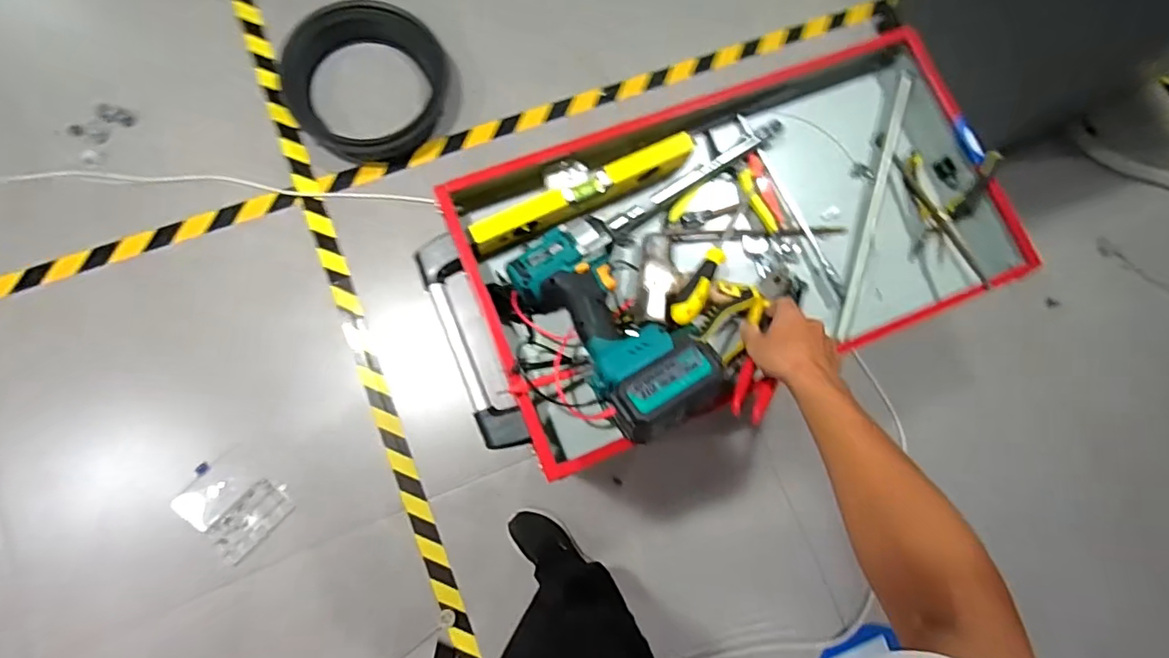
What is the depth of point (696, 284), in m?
0.640
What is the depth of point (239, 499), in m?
1.212
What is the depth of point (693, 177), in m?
0.689
